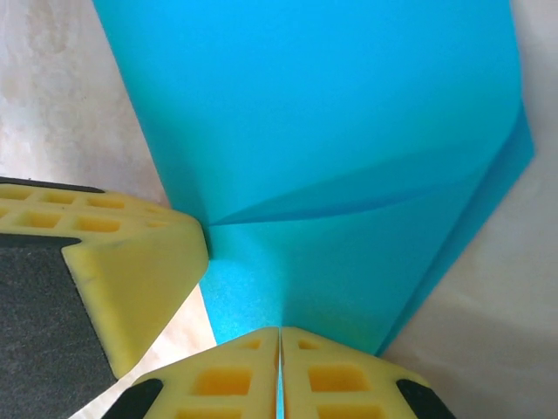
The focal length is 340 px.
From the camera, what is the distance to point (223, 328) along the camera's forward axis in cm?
10.8

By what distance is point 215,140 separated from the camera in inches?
3.65

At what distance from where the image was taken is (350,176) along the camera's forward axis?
72 millimetres

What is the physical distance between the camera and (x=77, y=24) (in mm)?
123

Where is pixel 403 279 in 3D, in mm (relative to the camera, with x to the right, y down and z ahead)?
(25, 13, 69)

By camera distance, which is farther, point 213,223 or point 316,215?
point 213,223

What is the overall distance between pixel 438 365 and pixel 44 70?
0.591 feet

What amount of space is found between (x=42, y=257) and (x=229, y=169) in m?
0.05

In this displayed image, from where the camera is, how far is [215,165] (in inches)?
3.73

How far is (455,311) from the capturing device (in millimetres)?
64

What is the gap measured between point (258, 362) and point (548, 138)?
6.4 centimetres

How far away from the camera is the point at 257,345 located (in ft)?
0.26

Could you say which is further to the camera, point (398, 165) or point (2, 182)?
point (2, 182)

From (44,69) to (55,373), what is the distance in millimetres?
136

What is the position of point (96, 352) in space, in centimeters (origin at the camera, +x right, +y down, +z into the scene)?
(-3.8, 2.9, 7.0)

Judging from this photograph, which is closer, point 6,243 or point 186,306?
point 6,243

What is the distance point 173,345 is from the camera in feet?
0.43

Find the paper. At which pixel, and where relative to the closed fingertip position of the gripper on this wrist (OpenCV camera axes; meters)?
[331, 131], offset (0.010, -0.052, -0.021)
